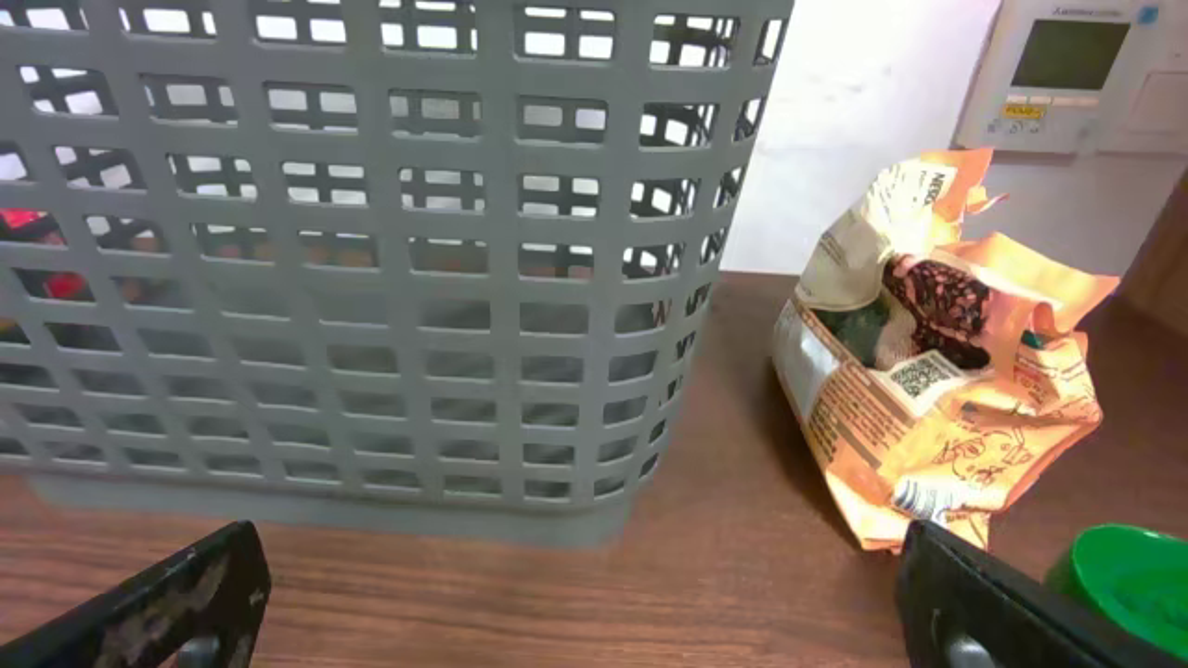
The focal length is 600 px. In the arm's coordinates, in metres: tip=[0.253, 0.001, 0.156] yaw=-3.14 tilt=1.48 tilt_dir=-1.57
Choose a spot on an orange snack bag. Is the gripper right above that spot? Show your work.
Orange snack bag: at (930, 346)
Where the gripper would land: below the picture
Gap right in the picture ≈ 0.173 m
Gap up in the picture ≈ 0.192 m
Picture right, in the arm's axes = (cos(yaw), sin(yaw)) = (cos(-3.14), sin(-3.14)) = (-1.000, -0.002)
Picture up, in the arm's axes = (-sin(yaw), cos(yaw)) = (0.002, -1.000)
Move = gap right × picture right + gap up × picture up = 0.173 × (-1.000, -0.002) + 0.192 × (0.002, -1.000) = (-0.173, -0.192) m
New position = tip + move = (0.253, 0.001) + (-0.173, -0.192) = (0.080, -0.191) m
Length of the move = √((-0.173)² + (-0.192)²) = 0.258 m
Lined up (within 0.02 m)? 0.258 ≥ 0.02, so no
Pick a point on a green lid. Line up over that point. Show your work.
Green lid: at (1120, 572)
Where the gripper would land: below the picture
Gap right in the picture ≈ 0.192 m
Gap up in the picture ≈ 0.078 m
Picture right, in the arm's axes = (cos(yaw), sin(yaw)) = (cos(-3.14), sin(-3.14)) = (-1.000, -0.002)
Picture up, in the arm's axes = (-sin(yaw), cos(yaw)) = (0.002, -1.000)
Move = gap right × picture right + gap up × picture up = 0.192 × (-1.000, -0.002) + 0.078 × (0.002, -1.000) = (-0.192, -0.078) m
New position = tip + move = (0.253, 0.001) + (-0.192, -0.078) = (0.061, -0.077) m
Length of the move = √((-0.192)² + (-0.078)²) = 0.207 m
Already lined up (within 0.02 m)? 0.207 ≥ 0.02, so no
